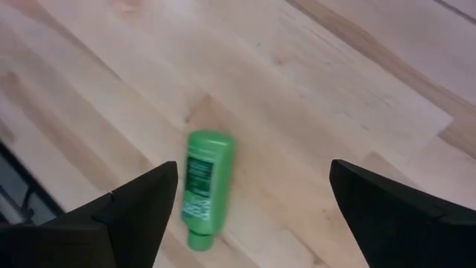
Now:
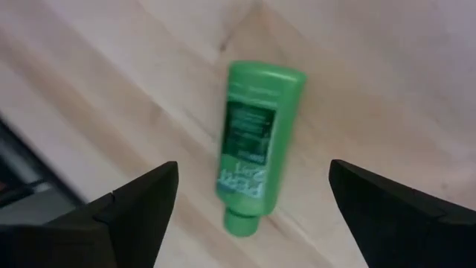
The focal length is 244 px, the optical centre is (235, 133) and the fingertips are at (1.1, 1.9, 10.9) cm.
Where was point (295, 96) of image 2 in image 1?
[227, 155]
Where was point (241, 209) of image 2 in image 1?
[198, 229]
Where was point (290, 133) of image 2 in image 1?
[230, 179]
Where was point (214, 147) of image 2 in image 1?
[180, 185]
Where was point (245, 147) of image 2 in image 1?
[197, 186]
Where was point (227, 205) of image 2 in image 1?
[189, 227]
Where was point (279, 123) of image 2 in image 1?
[217, 171]
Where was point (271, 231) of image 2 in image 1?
[223, 247]
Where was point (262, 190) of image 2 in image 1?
[210, 215]
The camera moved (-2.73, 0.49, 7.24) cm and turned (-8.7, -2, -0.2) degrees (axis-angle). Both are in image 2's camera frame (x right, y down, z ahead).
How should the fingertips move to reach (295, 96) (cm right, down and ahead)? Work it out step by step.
Same point in image 1: (227, 155)
Lens distortion: small
With the camera's turn undone = (227, 155) rotated by (8.7, 2, 0.2) degrees = (236, 118)
Parallax in x = 236 - 295 = -59 px
Pixels from centre = 236 - 235 = 1 px
Depth = (focal length * move right - pixels from centre * move ahead) / parallax = (244 * (-2.73) - 1 * 7.24) / (-59) = (-666.12 - 7.24) / (-59) = -673.36 / (-59) = 11.4 cm
Right of the camera = (x - centre x) * depth / focal length = (295 - 235) * 11.4 / 244 = 2.8 cm
Down from the camera = (y - centre y) * depth / focal length = (96 - 133) * 11.4 / 244 = -1.7 cm
Offset = (right, down, depth) - fingertips = (2.8, -1.7, 11.4) - (1.1, 1.9, 10.9) = (1.7, -3.6, 0.5) cm
Would closing now pinch that exact spot? no
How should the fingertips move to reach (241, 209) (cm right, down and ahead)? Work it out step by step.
Same point in image 1: (198, 229)
Lens distortion: small
With the camera's turn undone = (198, 229) rotated by (8.7, 2, 0.2) degrees = (208, 188)
Parallax in x = 208 - 241 = -33 px
Pixels from centre = 208 - 235 = -27 px
Depth = (focal length * move right - pixels from centre * move ahead) / parallax = (244 * (-2.73) - (-27) * 7.24) / (-33) = (-666.12 - (-195.48)) / (-33) = -470.64 / (-33) = 14.3 cm
Right of the camera = (x - centre x) * depth / focal length = (241 - 235) * 14.3 / 244 = 0.4 cm
Down from the camera = (y - centre y) * depth / focal length = (209 - 133) * 14.3 / 244 = 4.5 cm
Offset = (right, down, depth) - fingertips = (0.4, 4.5, 14.3) - (1.1, 1.9, 10.9) = (-0.7, 2.6, 3.4) cm
Would closing now pinch that exact spot? no
